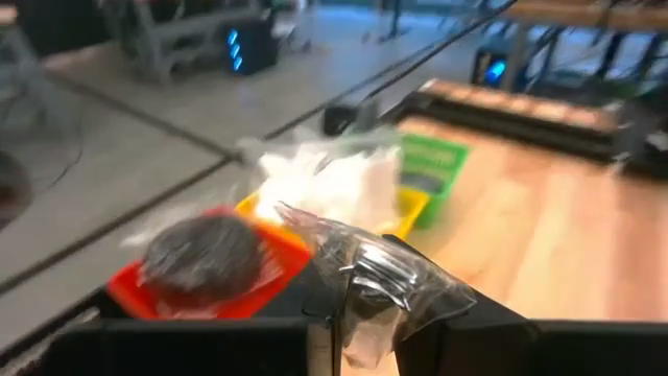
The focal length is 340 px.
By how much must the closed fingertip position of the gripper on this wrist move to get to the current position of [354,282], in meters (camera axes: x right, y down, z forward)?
(-0.006, 0.003, -0.028)

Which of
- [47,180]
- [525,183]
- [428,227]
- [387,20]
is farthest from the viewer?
[387,20]

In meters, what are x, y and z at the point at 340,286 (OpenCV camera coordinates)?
(0.001, 0.020, 0.072)

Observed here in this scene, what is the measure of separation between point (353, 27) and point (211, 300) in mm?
4877

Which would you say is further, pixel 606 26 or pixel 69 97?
pixel 69 97

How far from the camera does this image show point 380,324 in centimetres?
8.4

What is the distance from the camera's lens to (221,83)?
329.9 cm

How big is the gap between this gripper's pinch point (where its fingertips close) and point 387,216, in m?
0.20

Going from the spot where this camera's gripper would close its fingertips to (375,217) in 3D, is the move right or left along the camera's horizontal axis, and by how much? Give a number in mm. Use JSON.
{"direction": "right", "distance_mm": 24}

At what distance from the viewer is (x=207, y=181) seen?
6.424 ft

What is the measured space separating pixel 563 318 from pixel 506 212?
0.449ft

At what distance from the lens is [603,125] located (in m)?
0.53

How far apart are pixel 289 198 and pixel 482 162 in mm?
301

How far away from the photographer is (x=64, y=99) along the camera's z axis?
3.03m

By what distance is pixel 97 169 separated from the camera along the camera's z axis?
210.9 centimetres

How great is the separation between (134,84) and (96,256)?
7.957 feet

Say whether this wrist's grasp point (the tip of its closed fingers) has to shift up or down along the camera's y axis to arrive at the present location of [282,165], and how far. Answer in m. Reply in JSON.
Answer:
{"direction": "up", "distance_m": 0.044}

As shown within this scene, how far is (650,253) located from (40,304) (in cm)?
184.2

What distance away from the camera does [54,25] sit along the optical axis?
2.94 meters

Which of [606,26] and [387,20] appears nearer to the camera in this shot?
[606,26]

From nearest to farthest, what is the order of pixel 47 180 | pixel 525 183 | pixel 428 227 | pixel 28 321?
pixel 428 227, pixel 525 183, pixel 28 321, pixel 47 180

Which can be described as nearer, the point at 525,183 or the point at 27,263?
the point at 525,183

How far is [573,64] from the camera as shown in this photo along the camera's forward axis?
97.66 inches

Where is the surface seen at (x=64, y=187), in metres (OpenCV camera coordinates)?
(-1.602, -0.021, 1.968)

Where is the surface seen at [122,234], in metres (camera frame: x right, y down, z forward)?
(-1.042, 0.212, 1.636)

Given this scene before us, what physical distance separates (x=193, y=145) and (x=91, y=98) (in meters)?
1.55

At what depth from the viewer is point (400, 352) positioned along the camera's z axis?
8.2 cm
